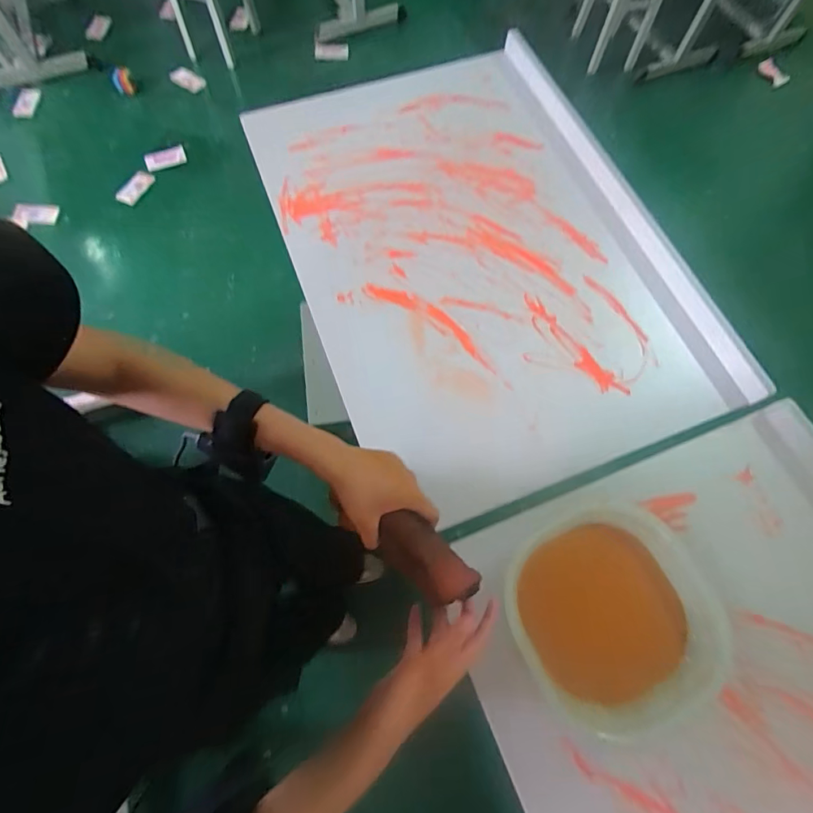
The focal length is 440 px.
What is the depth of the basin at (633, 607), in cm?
56.0
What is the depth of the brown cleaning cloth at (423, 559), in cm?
42.4
